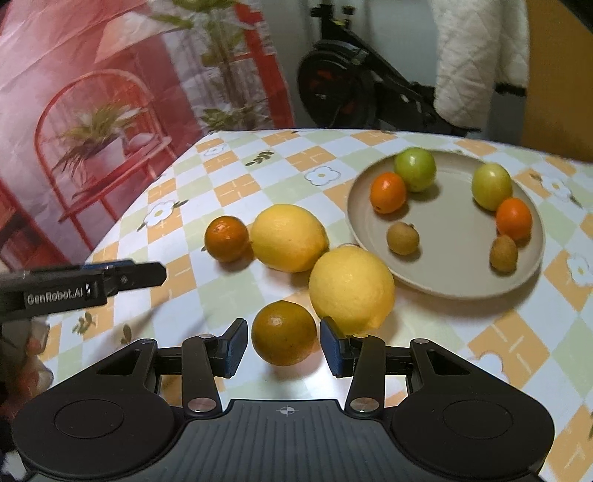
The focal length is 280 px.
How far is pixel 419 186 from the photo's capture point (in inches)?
9.54

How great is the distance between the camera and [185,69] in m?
0.703

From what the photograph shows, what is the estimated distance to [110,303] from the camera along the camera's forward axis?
27.9 centimetres

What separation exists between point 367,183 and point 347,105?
1.033 meters

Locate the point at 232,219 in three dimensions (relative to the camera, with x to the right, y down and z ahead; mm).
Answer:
(-48, -37, 255)

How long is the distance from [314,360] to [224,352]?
103 millimetres

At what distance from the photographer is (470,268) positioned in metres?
0.190

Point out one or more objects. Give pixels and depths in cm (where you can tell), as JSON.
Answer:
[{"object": "counter", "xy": [426, 334]}, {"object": "dark orange", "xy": [284, 333], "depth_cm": 13.3}, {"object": "plate", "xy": [452, 256], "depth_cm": 20.4}]

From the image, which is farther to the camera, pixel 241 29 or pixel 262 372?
pixel 241 29

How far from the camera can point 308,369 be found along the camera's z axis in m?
0.182

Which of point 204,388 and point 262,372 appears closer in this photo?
point 204,388

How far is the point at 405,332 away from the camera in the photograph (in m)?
0.180

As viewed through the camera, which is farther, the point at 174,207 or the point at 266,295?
the point at 174,207

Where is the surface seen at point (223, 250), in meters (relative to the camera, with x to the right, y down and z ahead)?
(-0.056, -0.008, 0.248)

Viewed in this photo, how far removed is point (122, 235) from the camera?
368mm

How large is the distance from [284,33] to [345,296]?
150.6 centimetres

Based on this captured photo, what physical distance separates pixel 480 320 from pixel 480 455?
171mm

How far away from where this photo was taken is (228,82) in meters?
0.815
